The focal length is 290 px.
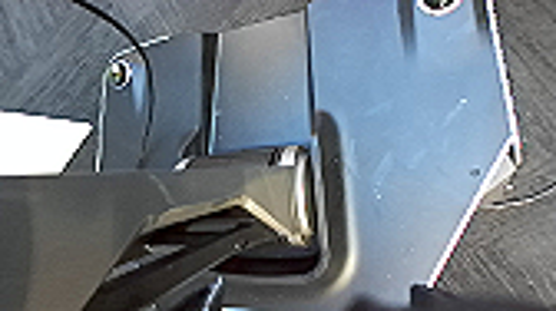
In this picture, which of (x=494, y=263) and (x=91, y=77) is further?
(x=91, y=77)

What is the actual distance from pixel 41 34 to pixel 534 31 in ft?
4.687

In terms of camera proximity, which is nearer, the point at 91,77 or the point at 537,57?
the point at 537,57

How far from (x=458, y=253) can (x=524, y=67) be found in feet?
1.271

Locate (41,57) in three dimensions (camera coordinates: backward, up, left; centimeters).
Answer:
(-102.5, 35.8, 81.7)

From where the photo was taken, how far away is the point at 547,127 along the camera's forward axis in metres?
0.540

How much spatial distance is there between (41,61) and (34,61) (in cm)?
3.5

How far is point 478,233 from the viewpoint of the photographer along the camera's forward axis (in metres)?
0.565

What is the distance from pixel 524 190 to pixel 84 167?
3.845 ft

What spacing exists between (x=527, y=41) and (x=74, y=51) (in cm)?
124.9

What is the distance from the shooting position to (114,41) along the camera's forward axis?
3.020 feet

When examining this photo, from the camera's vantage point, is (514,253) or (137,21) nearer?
(514,253)

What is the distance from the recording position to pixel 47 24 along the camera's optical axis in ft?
3.342

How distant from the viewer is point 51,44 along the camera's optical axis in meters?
1.012

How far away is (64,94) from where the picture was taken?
98.5 centimetres

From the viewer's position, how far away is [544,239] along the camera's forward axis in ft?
1.742

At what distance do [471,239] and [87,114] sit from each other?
1.115 m

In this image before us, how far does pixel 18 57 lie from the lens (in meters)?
1.063

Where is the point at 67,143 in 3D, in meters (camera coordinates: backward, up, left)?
(-0.894, 0.044, 0.629)

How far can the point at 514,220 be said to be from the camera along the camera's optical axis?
1.796ft

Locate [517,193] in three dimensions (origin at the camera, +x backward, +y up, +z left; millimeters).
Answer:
(-549, -68, -475)
